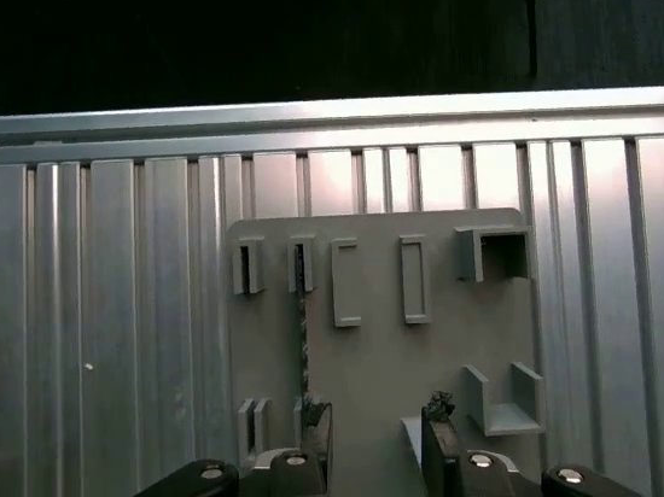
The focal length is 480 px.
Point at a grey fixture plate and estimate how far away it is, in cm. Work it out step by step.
Location: (394, 337)
Endpoints: (232, 363), (534, 349)
Span in pixels = sqrt((534 - 232)^2 + (363 - 349)^2) = 302 px
Actual span ≈ 21.1 cm
Depth = focal length * actual span / span in pixels = 480 * 21.1 / 302 = 33.5 cm
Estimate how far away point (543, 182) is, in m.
0.345
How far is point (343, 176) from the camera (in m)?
0.344
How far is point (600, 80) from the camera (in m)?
1.149
